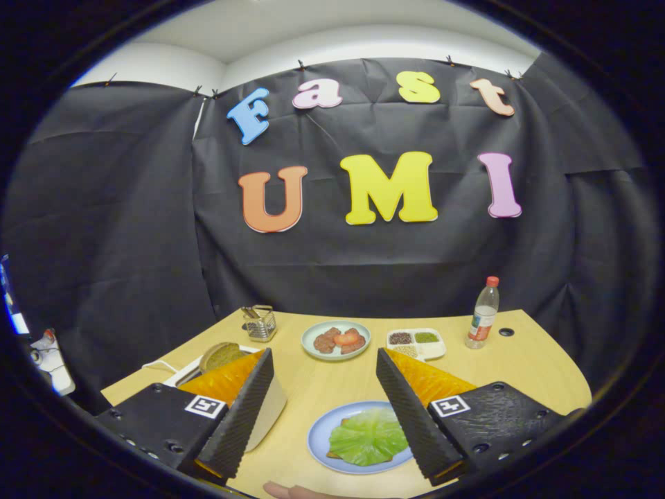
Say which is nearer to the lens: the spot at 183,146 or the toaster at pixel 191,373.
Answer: The toaster at pixel 191,373
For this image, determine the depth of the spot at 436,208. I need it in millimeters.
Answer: Around 778 millimeters
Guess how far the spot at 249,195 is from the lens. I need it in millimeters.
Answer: Around 937 millimeters
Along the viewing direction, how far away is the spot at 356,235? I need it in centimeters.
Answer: Around 85.8 centimeters
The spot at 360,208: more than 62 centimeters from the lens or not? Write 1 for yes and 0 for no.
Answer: 1
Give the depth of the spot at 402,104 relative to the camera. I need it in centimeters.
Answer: Around 73.1 centimeters
